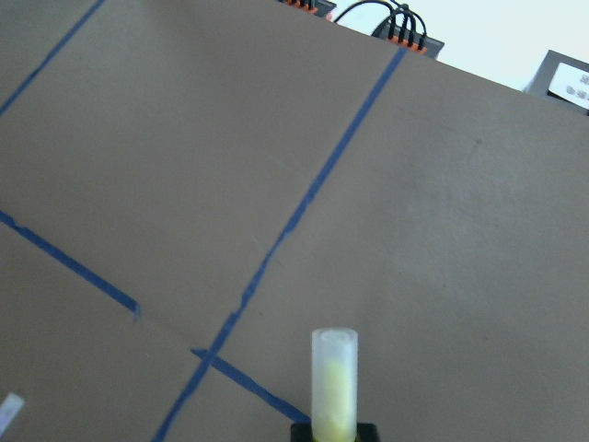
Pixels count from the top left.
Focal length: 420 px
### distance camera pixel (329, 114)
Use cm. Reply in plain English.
Pixel (329, 114) appears at a camera distance of 45.3 cm.

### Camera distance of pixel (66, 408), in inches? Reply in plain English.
Seen from the camera, pixel (66, 408) lies at a depth of 14.5 in.

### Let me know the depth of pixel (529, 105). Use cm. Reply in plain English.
Pixel (529, 105) appears at a camera distance of 43.9 cm.

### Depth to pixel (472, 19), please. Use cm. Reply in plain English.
The z-distance from the camera to pixel (472, 19) is 60.1 cm.

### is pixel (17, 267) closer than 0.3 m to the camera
No

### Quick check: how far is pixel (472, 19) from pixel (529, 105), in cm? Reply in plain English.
Straight-line distance, pixel (472, 19) to pixel (529, 105): 23.2 cm.

